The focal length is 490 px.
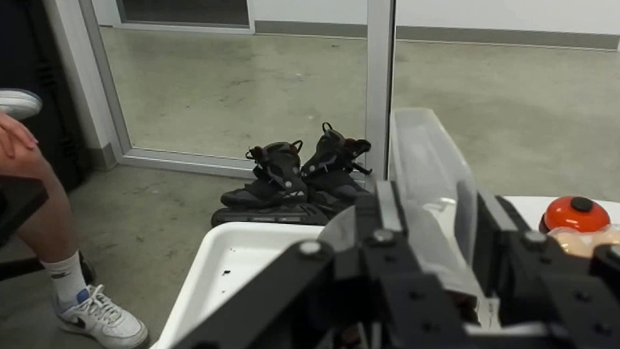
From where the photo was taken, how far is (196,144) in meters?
2.161

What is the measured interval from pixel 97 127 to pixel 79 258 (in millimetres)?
773

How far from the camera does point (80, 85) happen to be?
1.841 metres

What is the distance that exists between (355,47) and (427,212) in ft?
9.879

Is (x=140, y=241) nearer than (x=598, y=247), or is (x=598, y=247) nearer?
(x=598, y=247)

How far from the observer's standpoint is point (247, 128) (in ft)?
7.383

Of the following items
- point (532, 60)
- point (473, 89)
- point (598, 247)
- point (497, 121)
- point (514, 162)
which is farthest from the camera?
point (532, 60)

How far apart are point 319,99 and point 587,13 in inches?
68.21

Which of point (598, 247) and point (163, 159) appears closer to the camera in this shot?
point (598, 247)

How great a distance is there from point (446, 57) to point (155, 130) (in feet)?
5.668

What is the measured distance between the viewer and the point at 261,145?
83.29 inches

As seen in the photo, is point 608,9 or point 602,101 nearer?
point 602,101

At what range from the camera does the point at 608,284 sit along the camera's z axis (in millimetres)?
114

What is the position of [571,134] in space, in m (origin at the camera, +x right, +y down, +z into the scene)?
(1.149, -0.177, 2.102)

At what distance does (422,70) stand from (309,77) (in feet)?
2.126

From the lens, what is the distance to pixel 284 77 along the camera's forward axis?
2.721 m

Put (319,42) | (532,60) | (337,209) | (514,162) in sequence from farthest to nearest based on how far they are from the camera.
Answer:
(319,42) > (532,60) > (514,162) > (337,209)

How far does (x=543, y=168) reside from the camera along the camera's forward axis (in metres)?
1.894

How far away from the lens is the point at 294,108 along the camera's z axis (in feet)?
7.880

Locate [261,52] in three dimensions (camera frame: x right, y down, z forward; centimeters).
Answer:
(-29.5, -75.5, 305.6)

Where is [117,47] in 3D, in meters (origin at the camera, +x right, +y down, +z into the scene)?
(-1.235, -0.820, 3.227)

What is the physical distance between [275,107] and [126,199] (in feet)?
2.771

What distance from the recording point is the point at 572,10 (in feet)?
9.305
